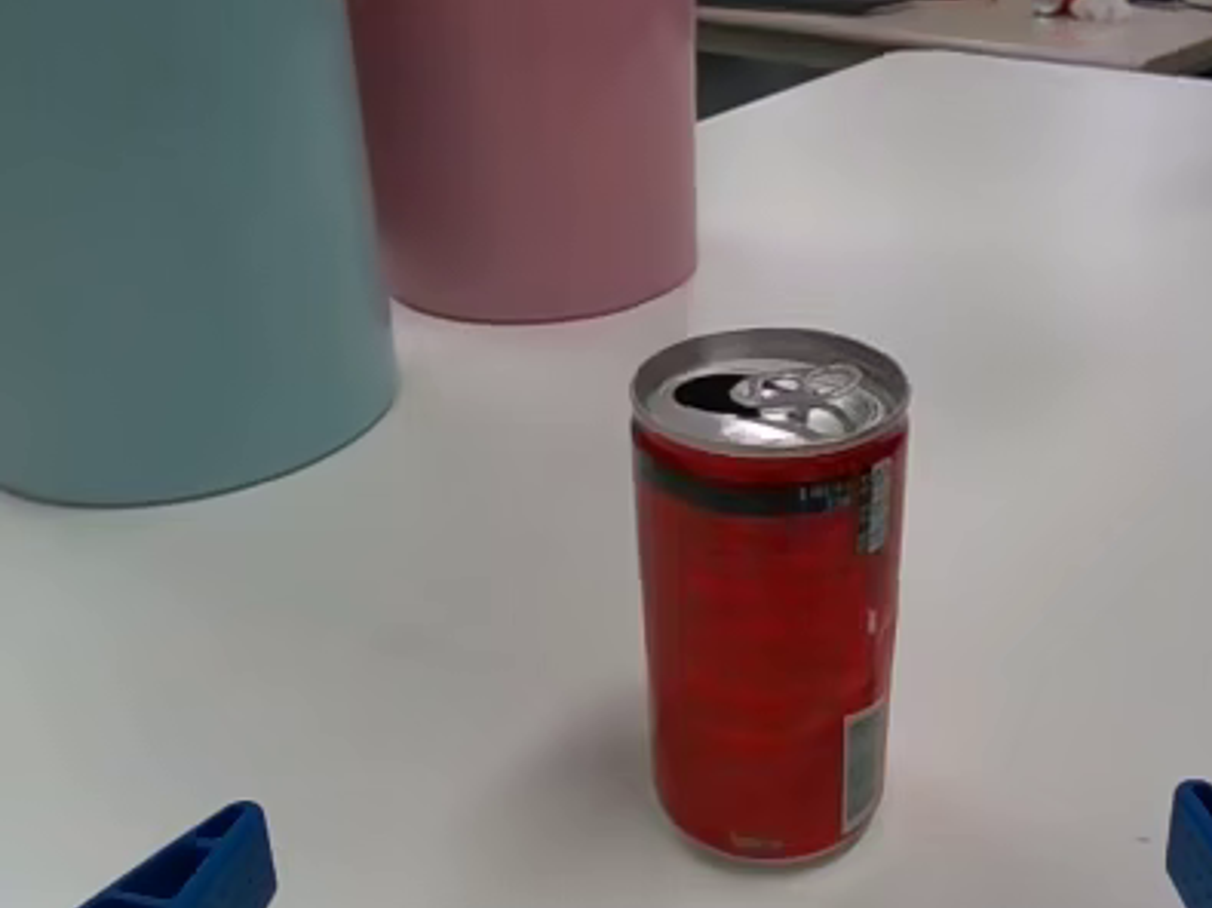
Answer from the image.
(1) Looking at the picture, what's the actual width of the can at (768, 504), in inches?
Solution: around 1.9 in
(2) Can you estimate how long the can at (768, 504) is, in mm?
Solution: around 110 mm
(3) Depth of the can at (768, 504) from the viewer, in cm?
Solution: around 20.9 cm
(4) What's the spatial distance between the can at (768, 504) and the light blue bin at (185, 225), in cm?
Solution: around 23.6 cm
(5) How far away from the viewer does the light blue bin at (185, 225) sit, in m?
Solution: around 0.354 m
